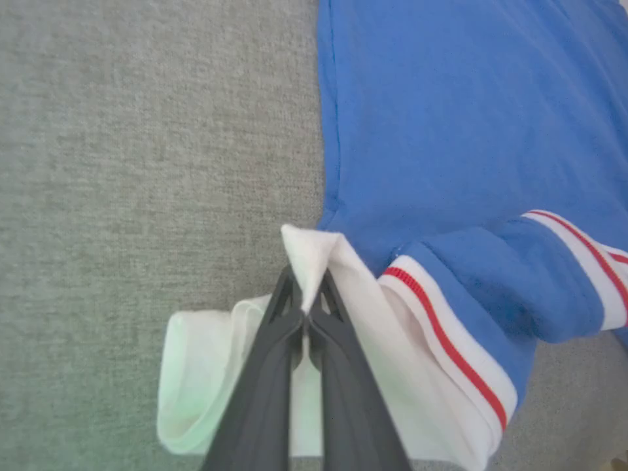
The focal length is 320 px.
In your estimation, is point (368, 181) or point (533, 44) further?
point (533, 44)

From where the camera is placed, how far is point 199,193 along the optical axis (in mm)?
114

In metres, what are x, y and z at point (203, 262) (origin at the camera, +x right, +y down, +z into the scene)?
(-0.038, 0.010, 0.112)

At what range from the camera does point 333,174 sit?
0.424 ft

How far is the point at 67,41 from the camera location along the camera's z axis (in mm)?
105

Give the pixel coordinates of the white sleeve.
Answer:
(209, 366)

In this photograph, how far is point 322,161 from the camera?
13.3 centimetres

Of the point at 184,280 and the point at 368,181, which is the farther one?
the point at 368,181

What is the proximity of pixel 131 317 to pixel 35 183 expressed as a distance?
50 millimetres

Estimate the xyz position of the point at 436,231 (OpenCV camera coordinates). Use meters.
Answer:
(0.054, -0.001, 0.141)

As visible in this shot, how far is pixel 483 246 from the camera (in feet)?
0.40

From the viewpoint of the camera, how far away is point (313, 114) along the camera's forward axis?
5.32 inches

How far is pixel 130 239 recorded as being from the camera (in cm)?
10.4

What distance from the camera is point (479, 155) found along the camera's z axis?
0.534 feet

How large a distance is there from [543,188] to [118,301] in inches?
8.44

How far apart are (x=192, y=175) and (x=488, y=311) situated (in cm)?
12.0

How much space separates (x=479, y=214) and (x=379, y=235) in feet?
0.20

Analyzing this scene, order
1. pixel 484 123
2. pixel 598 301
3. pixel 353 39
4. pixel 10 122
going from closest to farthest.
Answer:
1. pixel 10 122
2. pixel 598 301
3. pixel 353 39
4. pixel 484 123
